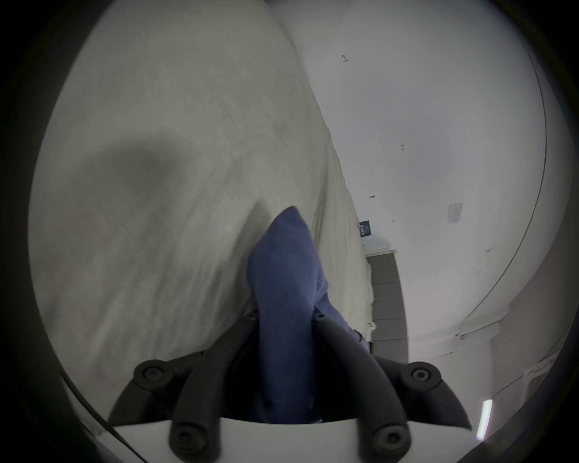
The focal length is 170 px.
**Question:** Is point column 385, row 308 farther from the camera than point column 324, row 86? Write 1 for yes and 0 for no.
**Answer:** 1

**Question:** What's the depth to point column 371, row 225? In m, please. Leave out the unit.
**Answer:** 1.4

**Question:** How far does the camera sit from point column 412, row 189? In m, please. Leave out the unit.
**Answer:** 1.1

**Question:** Compute the depth of point column 393, row 271 in camera coordinates. In m, please. Leave out the unit.
**Answer:** 1.3

**Question:** Camera-to-point column 353, row 204 range? In m, please. Leave out the unit.
**Answer:** 1.3

